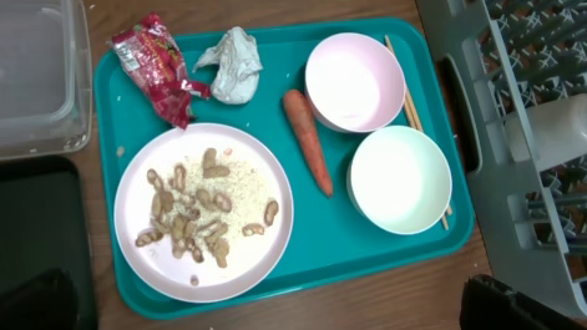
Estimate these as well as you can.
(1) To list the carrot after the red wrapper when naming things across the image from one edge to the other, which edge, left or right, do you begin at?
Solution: left
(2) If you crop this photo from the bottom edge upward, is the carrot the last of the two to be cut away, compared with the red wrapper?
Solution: no
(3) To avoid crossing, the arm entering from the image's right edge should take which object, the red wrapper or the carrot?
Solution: the carrot
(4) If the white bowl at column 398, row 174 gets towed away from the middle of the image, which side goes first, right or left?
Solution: right
